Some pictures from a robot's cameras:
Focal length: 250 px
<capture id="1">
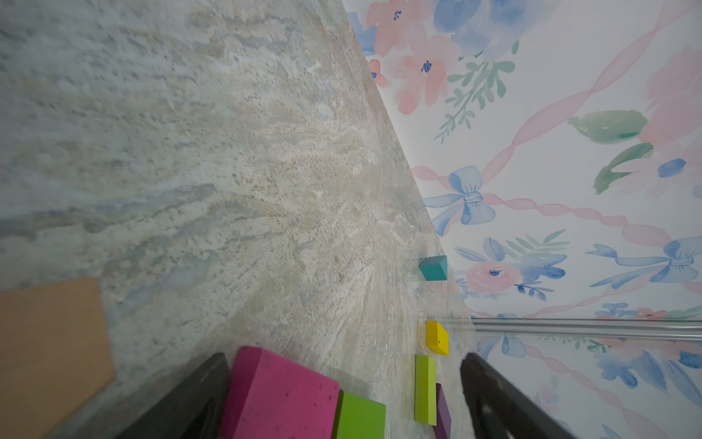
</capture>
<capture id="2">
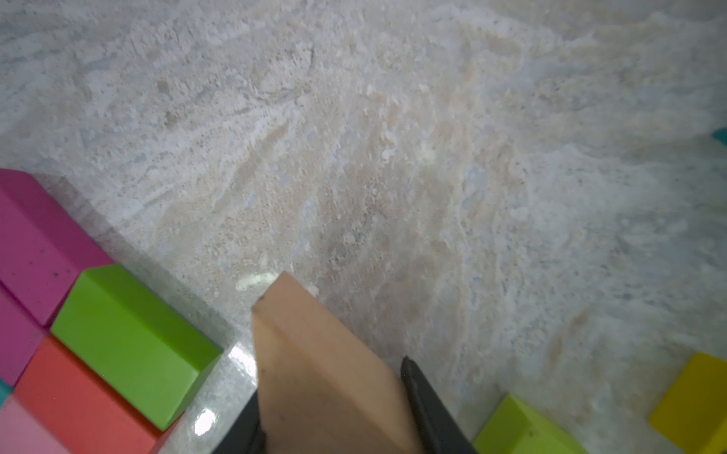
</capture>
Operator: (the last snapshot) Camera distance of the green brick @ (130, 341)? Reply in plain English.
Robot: 3.9 inches, roughly.
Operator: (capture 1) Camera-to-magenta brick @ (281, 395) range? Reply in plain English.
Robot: I'd say 4.0 inches.
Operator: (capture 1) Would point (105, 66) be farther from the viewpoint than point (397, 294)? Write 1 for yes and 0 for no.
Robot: 0
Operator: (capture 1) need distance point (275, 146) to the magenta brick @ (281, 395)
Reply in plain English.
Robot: I get 4.6 inches.
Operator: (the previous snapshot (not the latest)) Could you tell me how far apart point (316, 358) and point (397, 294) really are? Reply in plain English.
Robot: About 5.6 inches.
